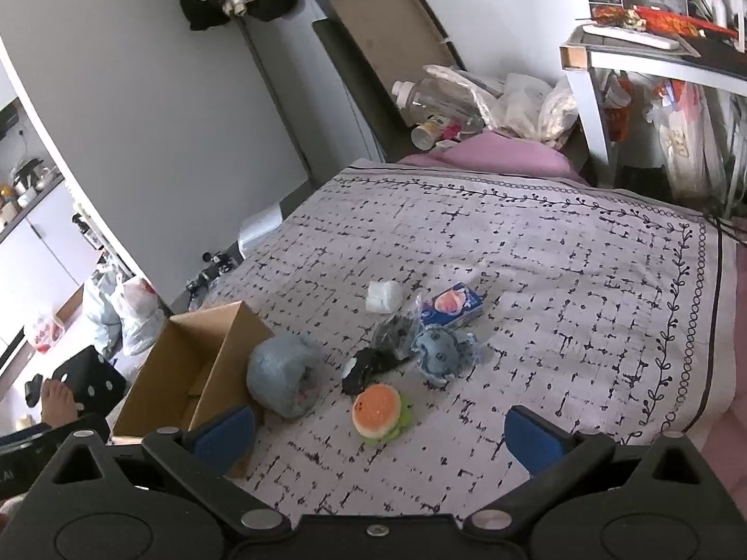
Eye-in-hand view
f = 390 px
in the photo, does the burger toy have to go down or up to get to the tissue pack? up
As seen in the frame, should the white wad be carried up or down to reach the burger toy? down
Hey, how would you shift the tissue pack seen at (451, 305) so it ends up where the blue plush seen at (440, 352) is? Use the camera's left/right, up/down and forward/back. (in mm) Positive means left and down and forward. 22, 48, -54
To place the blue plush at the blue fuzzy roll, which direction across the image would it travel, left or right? left
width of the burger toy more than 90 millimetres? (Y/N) N
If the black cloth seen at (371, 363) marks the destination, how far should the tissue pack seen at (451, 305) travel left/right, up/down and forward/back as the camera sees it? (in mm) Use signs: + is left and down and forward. 91, 61, -36
